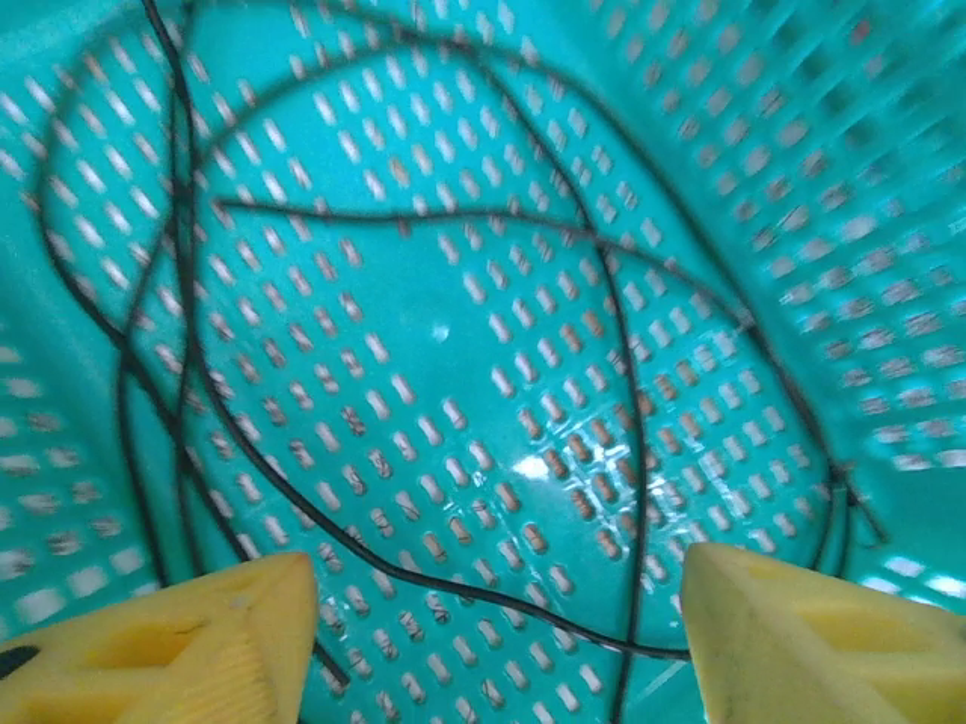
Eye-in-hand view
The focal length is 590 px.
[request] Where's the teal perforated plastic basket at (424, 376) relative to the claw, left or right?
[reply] left
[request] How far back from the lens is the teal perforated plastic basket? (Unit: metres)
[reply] ~0.184 metres
